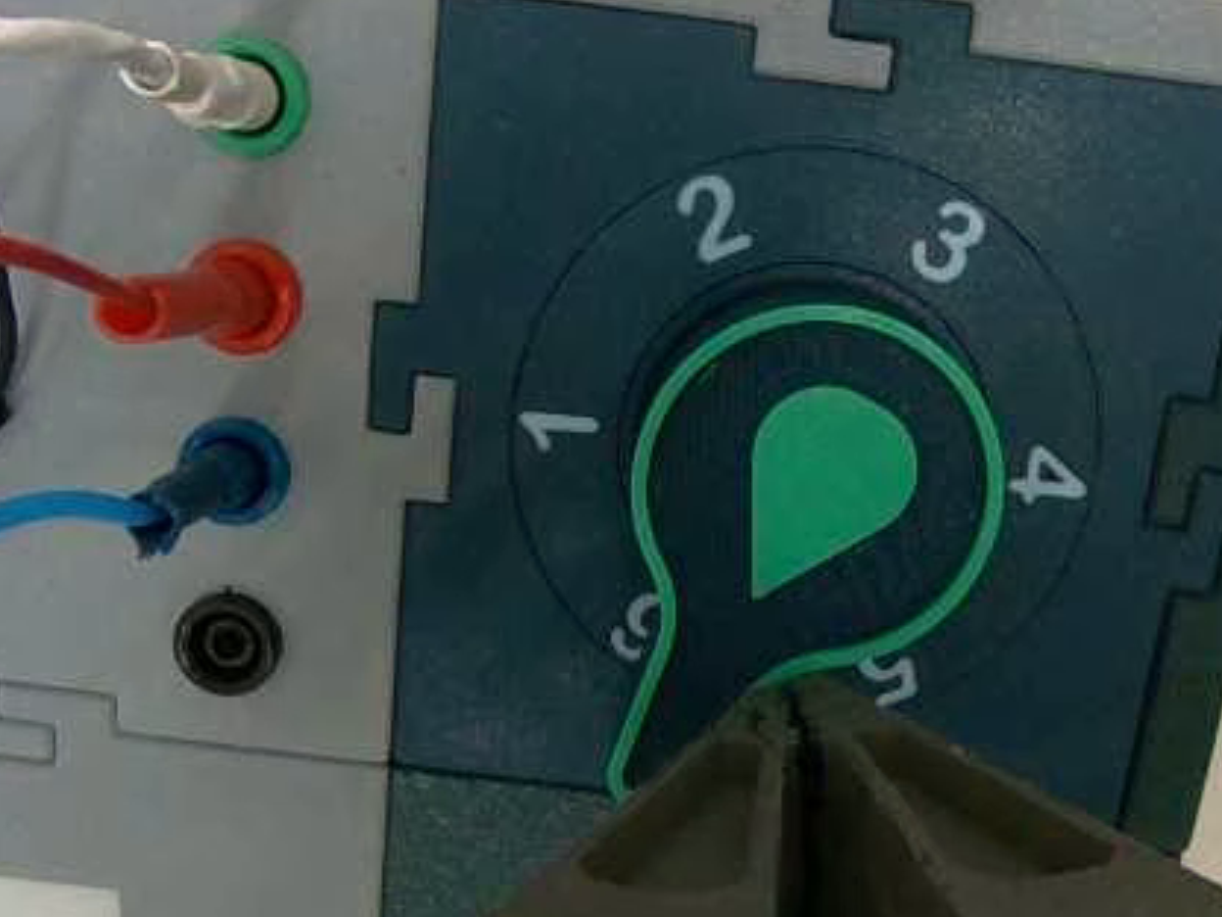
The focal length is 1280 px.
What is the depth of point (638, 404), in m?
0.159
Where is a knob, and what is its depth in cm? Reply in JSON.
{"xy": [823, 498], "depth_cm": 14.0}
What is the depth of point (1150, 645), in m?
0.167
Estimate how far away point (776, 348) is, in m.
0.138
